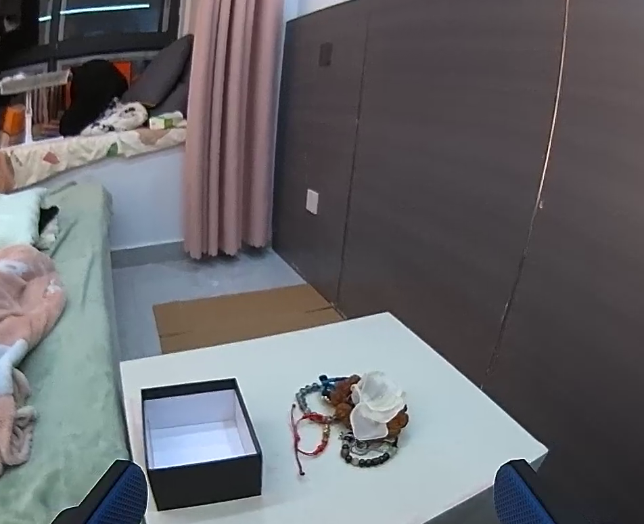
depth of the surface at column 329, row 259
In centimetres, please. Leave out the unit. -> 163.5
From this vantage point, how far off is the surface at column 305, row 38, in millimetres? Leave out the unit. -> 1630
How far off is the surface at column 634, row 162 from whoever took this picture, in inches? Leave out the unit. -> 22.8
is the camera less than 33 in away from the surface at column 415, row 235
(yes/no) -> no
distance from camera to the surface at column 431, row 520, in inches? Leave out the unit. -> 13.0
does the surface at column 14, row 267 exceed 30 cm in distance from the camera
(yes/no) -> yes
